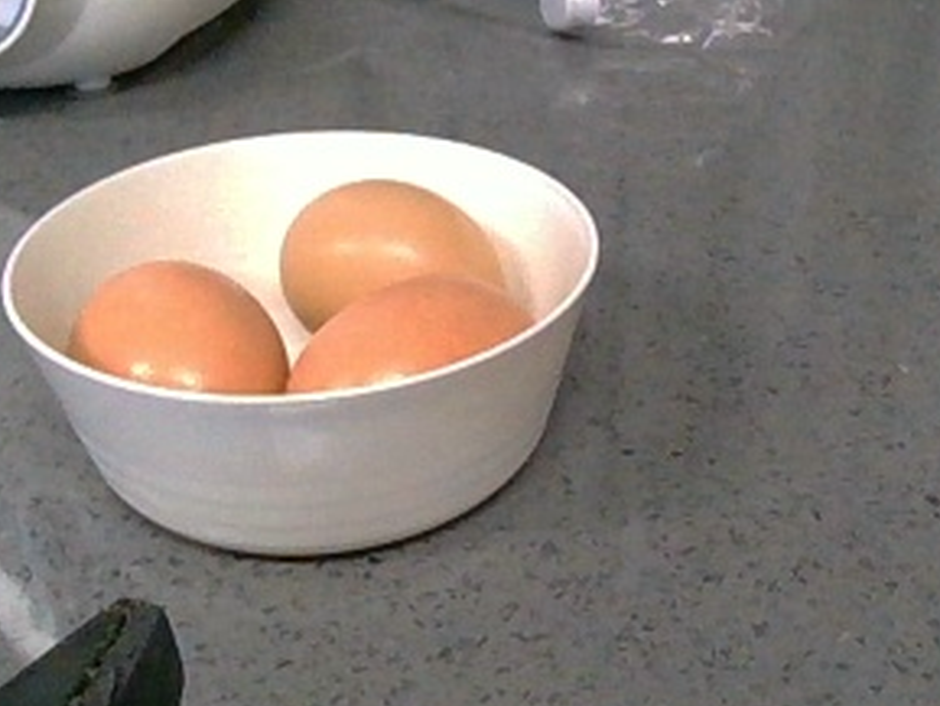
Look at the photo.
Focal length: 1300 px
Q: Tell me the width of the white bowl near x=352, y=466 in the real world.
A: 10.2 cm.
